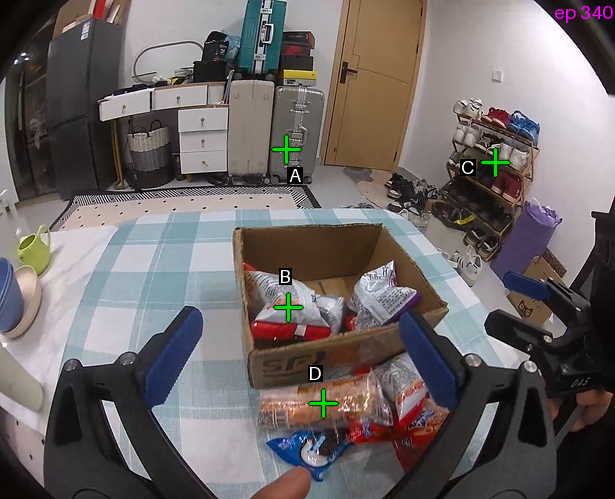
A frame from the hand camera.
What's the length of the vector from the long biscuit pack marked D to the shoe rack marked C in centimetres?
217 centimetres
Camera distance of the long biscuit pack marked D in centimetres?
21 centimetres
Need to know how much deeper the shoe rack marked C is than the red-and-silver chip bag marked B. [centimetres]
116 centimetres
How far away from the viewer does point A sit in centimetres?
185 centimetres
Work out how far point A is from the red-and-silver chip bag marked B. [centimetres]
180 centimetres
